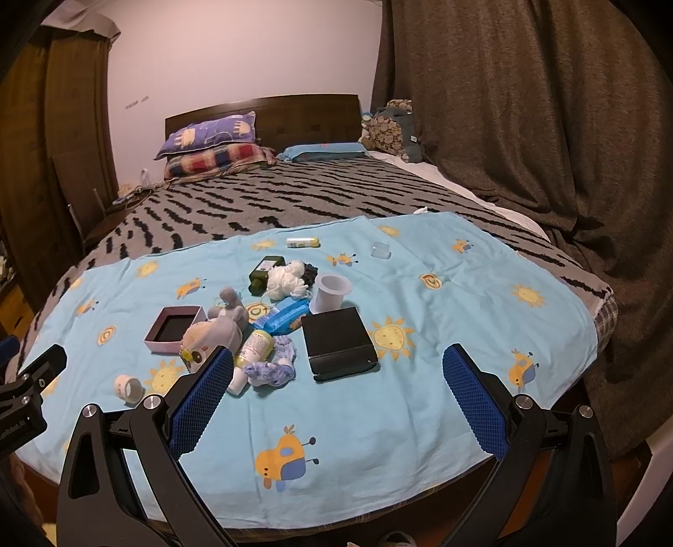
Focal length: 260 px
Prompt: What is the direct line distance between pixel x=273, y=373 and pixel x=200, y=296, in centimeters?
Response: 22.9

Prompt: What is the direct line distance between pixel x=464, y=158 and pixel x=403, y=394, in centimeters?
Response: 115.6

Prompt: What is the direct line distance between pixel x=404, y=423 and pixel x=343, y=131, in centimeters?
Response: 193.8

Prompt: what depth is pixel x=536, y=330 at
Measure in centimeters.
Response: 28.7

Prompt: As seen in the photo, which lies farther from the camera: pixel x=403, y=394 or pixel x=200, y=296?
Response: pixel x=200, y=296

